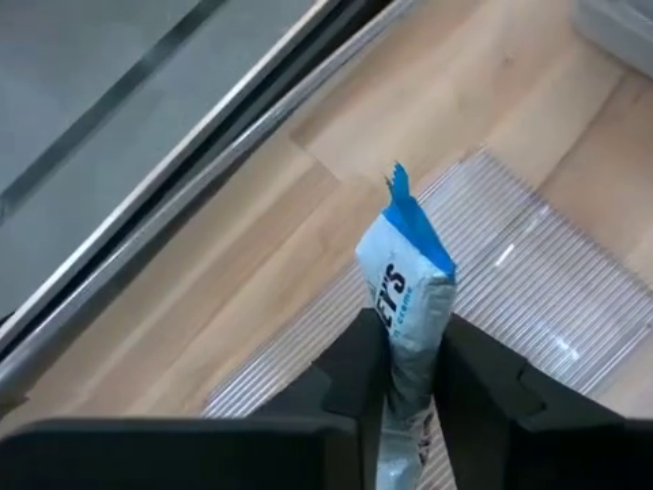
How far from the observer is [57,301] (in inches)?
9.85

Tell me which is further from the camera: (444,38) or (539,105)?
(444,38)

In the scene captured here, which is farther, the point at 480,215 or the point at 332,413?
the point at 480,215

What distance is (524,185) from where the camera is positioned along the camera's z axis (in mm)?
209

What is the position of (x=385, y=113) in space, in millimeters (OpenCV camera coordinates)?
(33, -72, 242)

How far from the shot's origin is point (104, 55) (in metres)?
1.584

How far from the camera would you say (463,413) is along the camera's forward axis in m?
0.077

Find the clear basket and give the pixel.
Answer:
(567, 272)

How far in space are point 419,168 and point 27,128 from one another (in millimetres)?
1763

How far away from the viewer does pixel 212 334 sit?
0.776 ft

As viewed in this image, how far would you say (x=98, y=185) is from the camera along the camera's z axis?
4.751 feet

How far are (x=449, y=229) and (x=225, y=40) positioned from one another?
1.451 m

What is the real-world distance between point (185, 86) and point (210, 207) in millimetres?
1344

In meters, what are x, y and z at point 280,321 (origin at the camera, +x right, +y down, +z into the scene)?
(-0.023, 0.039, 0.228)

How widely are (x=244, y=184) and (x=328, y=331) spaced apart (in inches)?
3.82

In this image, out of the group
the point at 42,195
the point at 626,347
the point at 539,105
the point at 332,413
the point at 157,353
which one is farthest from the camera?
the point at 42,195

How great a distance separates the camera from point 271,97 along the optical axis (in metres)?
0.248

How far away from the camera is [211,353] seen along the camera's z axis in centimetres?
23.4

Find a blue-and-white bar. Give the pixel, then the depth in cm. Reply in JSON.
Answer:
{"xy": [403, 285], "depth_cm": 8.7}
